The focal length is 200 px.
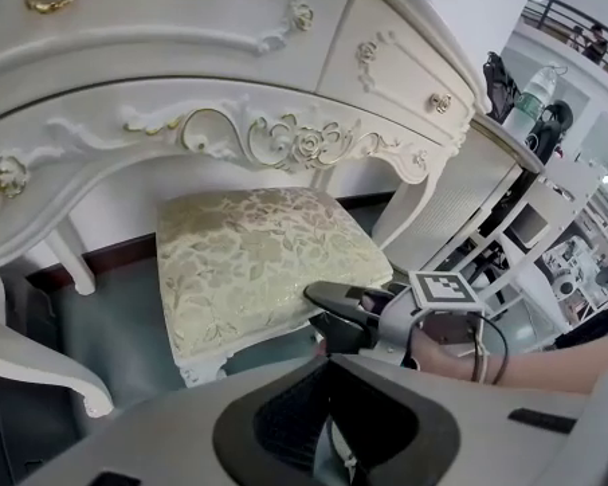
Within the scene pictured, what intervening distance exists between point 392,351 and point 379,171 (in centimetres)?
114.7

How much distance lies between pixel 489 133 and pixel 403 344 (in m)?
0.76

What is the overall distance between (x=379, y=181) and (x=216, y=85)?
1221 millimetres

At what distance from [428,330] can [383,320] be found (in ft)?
0.27

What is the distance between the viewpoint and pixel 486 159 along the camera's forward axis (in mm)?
527

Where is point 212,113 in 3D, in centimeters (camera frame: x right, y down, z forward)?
(-7.4, -10.3, 14.4)

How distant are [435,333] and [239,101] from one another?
0.984ft

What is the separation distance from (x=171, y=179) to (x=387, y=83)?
0.58 metres

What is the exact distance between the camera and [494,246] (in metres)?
0.95

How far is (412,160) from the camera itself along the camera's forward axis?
334 mm

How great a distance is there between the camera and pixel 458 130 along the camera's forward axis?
337mm

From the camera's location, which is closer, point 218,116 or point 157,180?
point 218,116

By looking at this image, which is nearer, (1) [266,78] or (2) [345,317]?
(1) [266,78]

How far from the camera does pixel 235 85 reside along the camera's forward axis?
0.14 m

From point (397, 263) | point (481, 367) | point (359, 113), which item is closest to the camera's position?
point (481, 367)

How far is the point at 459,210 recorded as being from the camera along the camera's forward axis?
67.5cm

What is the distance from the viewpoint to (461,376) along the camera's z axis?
0.13m

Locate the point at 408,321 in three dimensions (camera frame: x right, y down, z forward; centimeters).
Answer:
(8.8, 6.6, 15.0)

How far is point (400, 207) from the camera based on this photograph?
0.61m

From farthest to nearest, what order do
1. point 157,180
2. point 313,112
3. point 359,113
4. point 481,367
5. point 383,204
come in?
1. point 383,204
2. point 157,180
3. point 359,113
4. point 313,112
5. point 481,367

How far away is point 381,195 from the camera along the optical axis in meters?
1.30

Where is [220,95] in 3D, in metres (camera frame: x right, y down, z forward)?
(-0.068, -0.117, 0.140)
